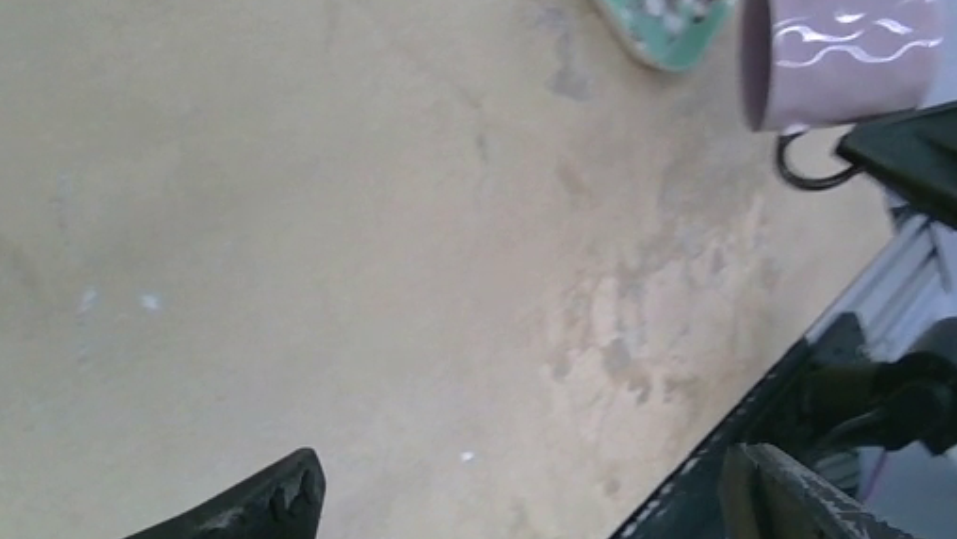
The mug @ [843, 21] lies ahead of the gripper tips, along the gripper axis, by 28.8 cm.
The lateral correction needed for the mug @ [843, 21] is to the right.
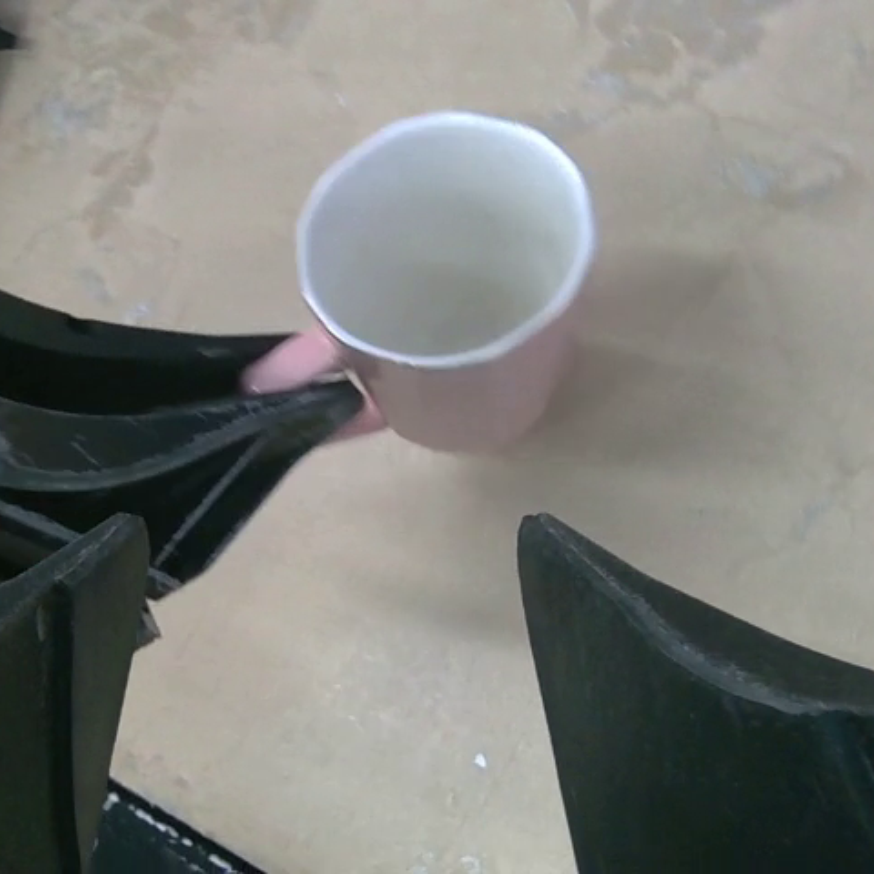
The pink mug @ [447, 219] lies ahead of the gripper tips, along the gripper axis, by 13.1 cm.
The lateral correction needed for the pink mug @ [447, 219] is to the right.
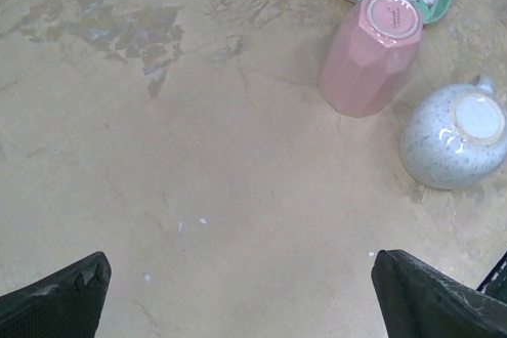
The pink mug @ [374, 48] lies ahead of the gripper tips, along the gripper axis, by 26.4 cm.
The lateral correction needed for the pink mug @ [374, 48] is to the right.
